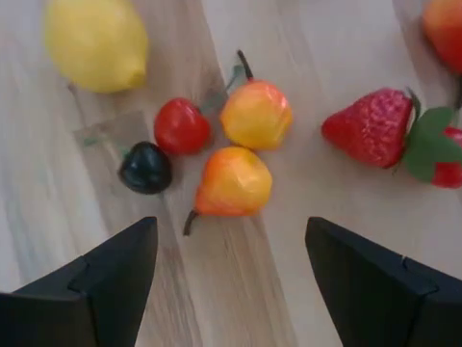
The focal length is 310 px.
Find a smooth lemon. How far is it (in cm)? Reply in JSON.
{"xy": [96, 43], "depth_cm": 12.6}
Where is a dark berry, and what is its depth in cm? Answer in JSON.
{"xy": [146, 168], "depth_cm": 13.9}
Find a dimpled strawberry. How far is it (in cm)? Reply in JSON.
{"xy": [371, 127], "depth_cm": 12.4}
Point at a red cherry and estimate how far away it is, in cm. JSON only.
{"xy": [180, 126], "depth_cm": 13.8}
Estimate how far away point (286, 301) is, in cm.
15.0
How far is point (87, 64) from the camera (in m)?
0.129
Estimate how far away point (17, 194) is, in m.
0.167
